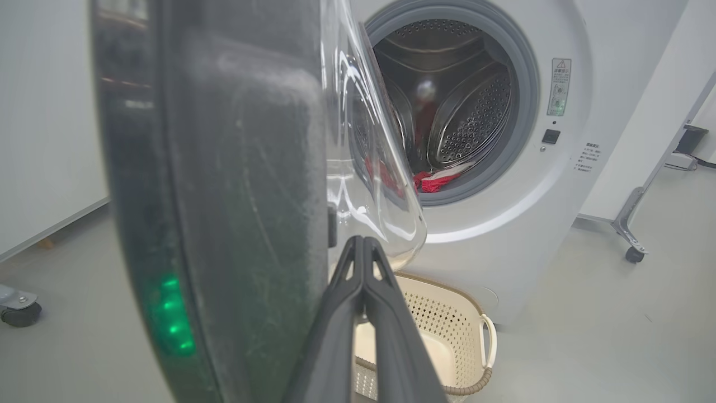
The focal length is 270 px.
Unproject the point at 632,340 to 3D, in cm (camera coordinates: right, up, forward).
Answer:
(69.8, -32.1, 66.1)

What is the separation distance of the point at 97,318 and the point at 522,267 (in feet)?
2.985

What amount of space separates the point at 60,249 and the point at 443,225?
1.022 metres

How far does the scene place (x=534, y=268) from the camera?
1.771 feet

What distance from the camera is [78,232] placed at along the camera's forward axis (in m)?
0.791

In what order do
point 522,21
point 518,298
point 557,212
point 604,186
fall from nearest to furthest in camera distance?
point 522,21 < point 557,212 < point 518,298 < point 604,186

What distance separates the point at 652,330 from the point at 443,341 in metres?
0.608

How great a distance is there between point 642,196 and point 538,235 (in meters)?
0.883

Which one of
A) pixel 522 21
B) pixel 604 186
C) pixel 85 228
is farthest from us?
pixel 604 186

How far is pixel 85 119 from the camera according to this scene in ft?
2.421

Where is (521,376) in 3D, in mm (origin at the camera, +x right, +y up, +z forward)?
(341, -341, 562)

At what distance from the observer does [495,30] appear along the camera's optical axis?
0.361 m

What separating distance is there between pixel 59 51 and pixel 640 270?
1.849 m

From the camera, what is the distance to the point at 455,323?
1.908ft

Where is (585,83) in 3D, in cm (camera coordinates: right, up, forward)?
(32.4, 18.8, 37.7)

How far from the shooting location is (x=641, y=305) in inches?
30.13

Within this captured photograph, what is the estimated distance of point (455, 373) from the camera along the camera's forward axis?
21.45 inches

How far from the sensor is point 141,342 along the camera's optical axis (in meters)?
0.544

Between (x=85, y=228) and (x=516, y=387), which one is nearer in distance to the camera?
(x=516, y=387)

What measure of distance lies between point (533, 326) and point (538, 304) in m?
0.091

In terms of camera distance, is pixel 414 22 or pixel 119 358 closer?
pixel 414 22

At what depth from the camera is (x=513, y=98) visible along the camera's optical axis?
41.7cm

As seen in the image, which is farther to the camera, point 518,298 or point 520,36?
point 518,298
